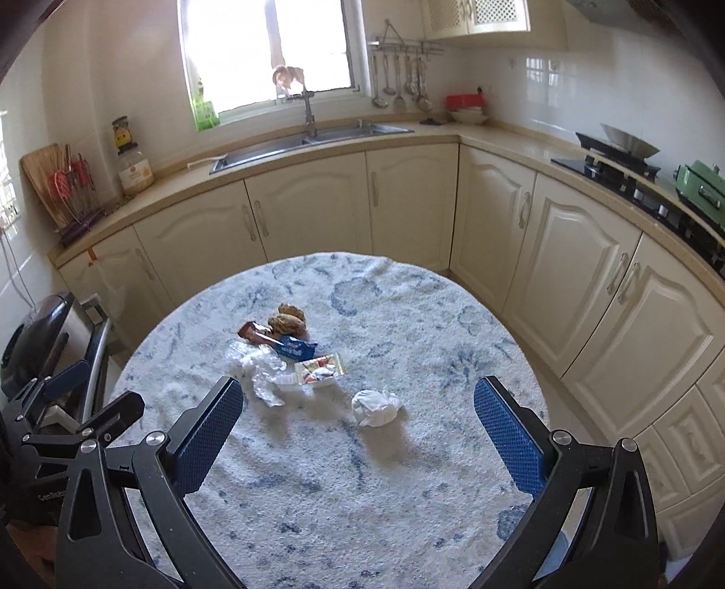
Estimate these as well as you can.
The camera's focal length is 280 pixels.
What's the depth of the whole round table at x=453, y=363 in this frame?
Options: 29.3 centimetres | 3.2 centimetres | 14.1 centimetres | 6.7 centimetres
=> 29.3 centimetres
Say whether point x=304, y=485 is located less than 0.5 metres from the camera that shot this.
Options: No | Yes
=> Yes
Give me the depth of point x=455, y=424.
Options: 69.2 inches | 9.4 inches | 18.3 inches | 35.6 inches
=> 9.4 inches
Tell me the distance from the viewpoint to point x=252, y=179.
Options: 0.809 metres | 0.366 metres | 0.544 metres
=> 0.809 metres
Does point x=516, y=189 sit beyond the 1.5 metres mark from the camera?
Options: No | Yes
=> No
